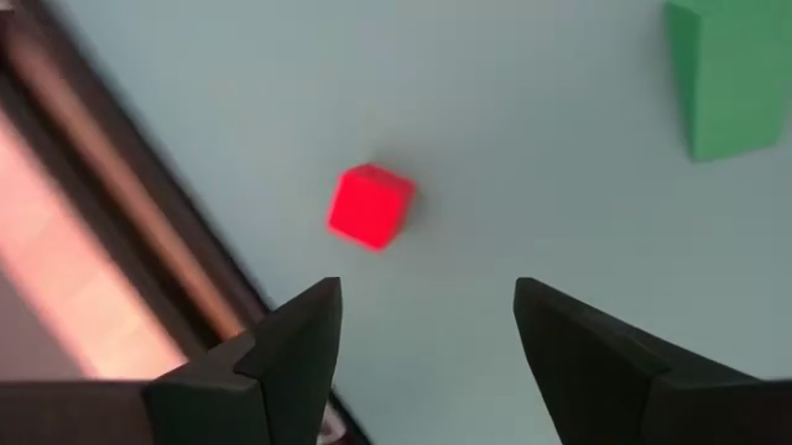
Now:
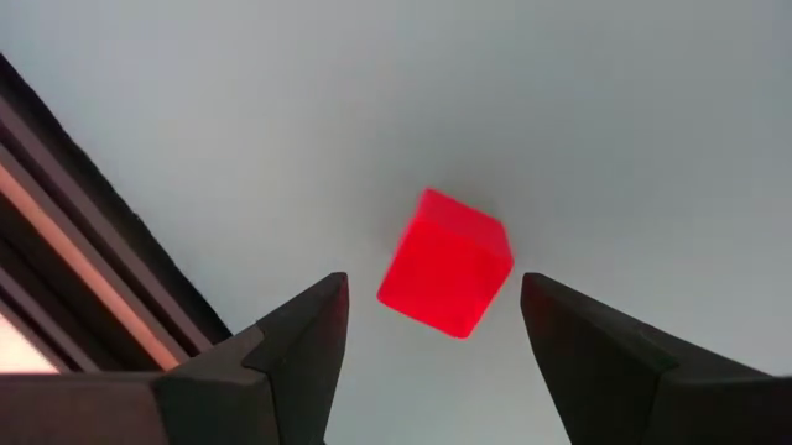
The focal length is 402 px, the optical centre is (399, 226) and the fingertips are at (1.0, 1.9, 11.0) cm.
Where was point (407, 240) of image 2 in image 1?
[345, 188]
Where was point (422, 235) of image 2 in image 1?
[356, 187]
